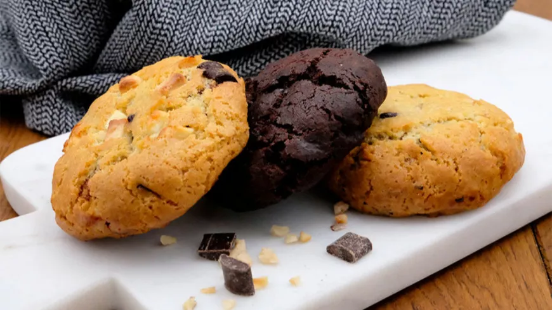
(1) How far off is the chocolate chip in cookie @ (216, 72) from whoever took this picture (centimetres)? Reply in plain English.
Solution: From the lens, the chocolate chip in cookie @ (216, 72) is about 31.5 cm away.
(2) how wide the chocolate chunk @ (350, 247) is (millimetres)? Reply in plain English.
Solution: The physical width of the chocolate chunk @ (350, 247) comes out to 10 mm.
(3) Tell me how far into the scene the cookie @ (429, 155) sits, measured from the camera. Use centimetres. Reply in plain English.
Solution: The z-distance from the camera to the cookie @ (429, 155) is 31.6 cm.
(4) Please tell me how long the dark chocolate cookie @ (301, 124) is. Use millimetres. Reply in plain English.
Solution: End to end, the dark chocolate cookie @ (301, 124) spans about 70 mm.
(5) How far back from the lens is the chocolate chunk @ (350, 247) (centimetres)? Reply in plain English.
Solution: The chocolate chunk @ (350, 247) has a depth from the camera of 30.0 cm.
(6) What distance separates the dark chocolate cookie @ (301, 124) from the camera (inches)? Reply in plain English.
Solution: The depth of the dark chocolate cookie @ (301, 124) is 12.0 in.
